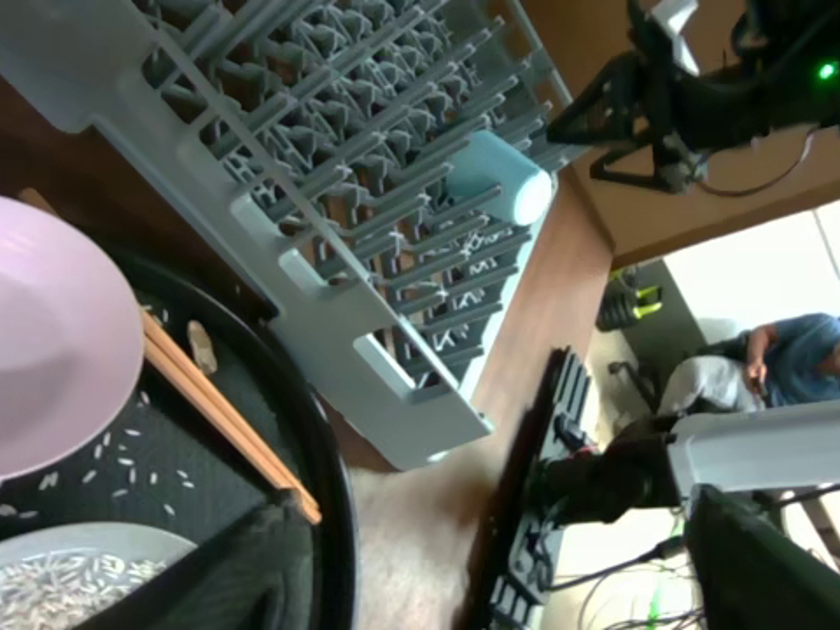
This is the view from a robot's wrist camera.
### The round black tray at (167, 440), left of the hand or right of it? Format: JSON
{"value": "left"}

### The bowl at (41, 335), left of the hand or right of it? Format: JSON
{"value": "left"}

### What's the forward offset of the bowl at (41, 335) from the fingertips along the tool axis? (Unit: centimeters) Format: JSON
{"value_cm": 17.0}

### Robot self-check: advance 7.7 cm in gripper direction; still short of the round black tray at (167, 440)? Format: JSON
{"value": true}

